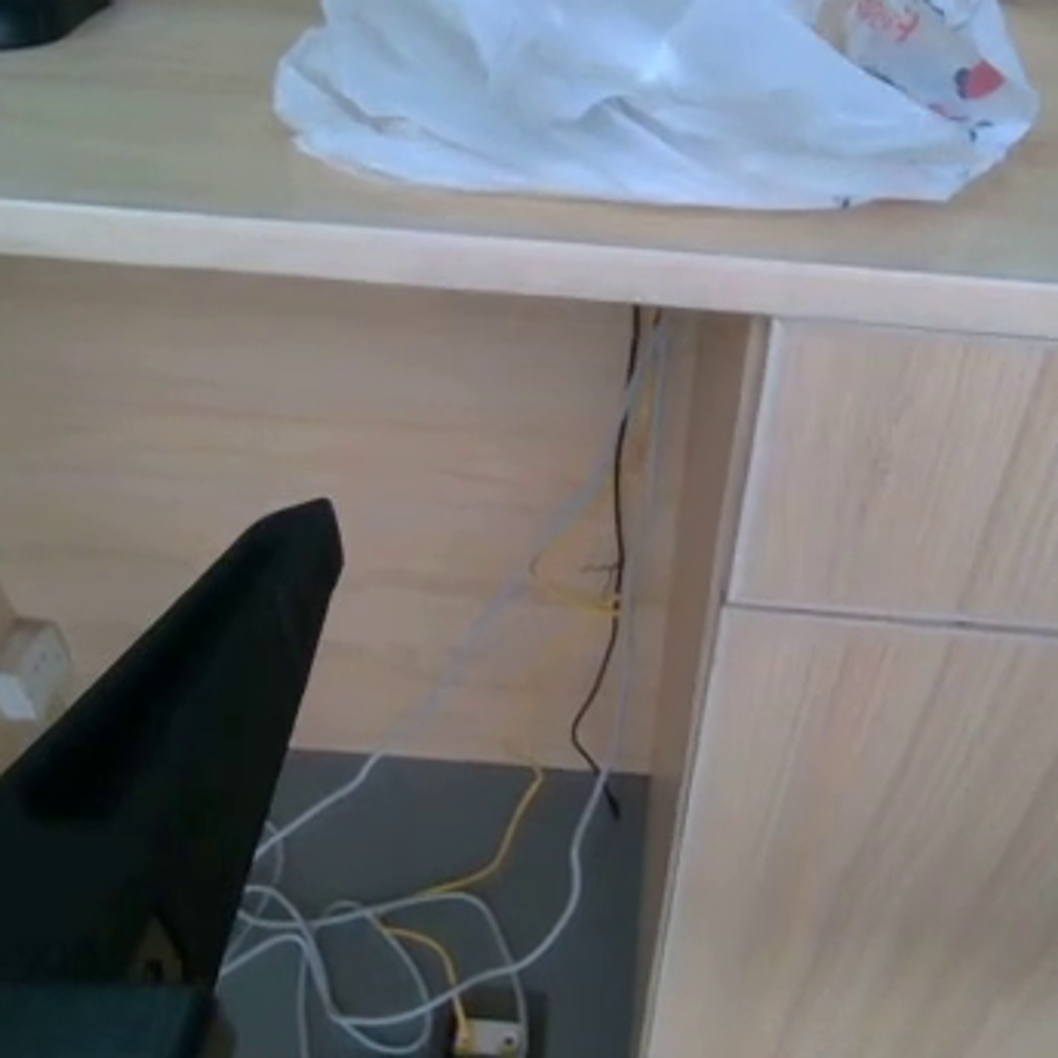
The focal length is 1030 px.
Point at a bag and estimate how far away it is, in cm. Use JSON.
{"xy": [656, 103], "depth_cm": 30.0}
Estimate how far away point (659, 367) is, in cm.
89.9
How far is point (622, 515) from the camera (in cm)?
100.8
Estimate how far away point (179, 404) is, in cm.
97.4
